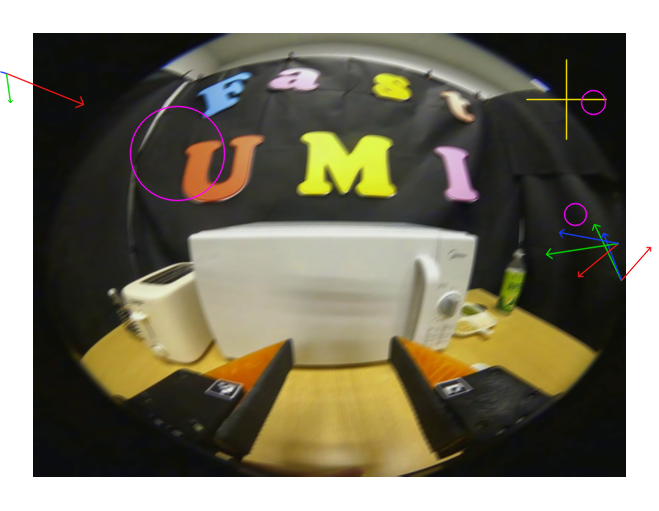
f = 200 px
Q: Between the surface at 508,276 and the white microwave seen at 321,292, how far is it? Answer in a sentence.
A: The 3D distance between the white microwave seen at 321,292 and the surface at 508,276 comes to 18.7 inches.
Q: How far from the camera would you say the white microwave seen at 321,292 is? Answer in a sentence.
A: The white microwave seen at 321,292 sits 9.0 inches from the camera.
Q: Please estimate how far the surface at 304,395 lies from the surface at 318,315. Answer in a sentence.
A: In the real scene, the surface at 304,395 and the surface at 318,315 are separated by 5.6 inches, point to point.
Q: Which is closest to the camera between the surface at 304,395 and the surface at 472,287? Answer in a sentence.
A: Between the surface at 304,395 and the surface at 472,287, the one that comes first in depth is the surface at 304,395.
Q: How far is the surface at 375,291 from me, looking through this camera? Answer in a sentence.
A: The z-distance from the camera to the surface at 375,291 is 9.0 inches.
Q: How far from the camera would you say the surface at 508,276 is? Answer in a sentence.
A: The image puts the surface at 508,276 at a depth of 13.5 inches.
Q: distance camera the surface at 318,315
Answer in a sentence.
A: Relative to the camera, the surface at 318,315 sits at a depth of 9.4 inches.
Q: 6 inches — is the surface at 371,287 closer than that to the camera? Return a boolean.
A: False
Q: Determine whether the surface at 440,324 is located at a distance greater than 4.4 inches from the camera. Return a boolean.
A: True
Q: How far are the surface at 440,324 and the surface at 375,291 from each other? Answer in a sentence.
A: The actual distance between the surface at 440,324 and the surface at 375,291 is close to 5.5 inches.
